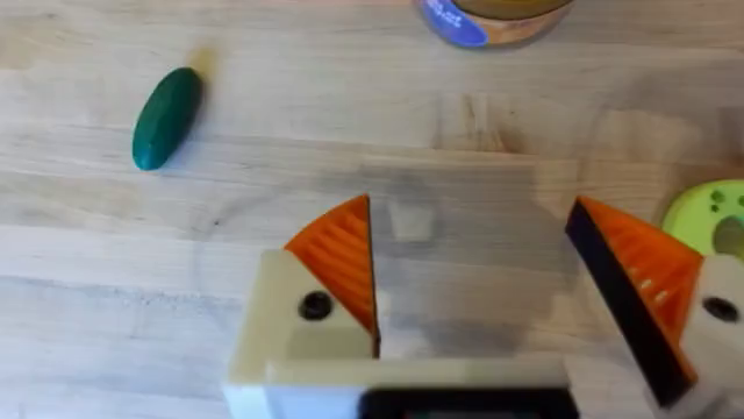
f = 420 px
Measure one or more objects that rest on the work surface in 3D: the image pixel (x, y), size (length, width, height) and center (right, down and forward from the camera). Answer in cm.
lime green plastic object: [167, 116]; [9.1, 3.4, 3.4]; [-17.0, -7.5, 36.3] cm

